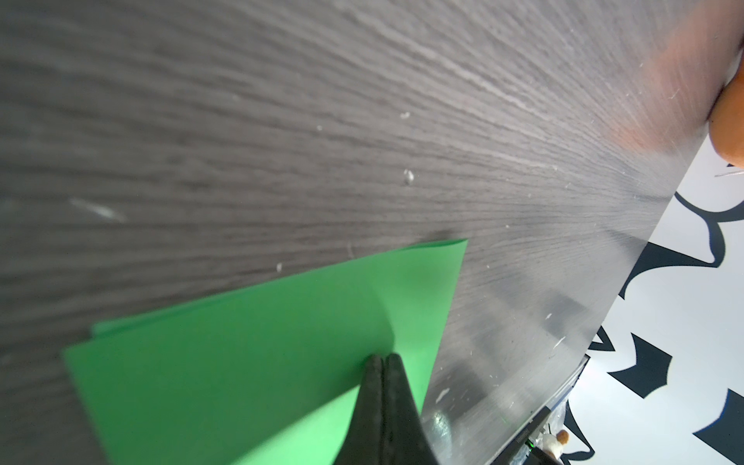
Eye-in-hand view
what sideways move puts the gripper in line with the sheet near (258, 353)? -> 29mm to the left
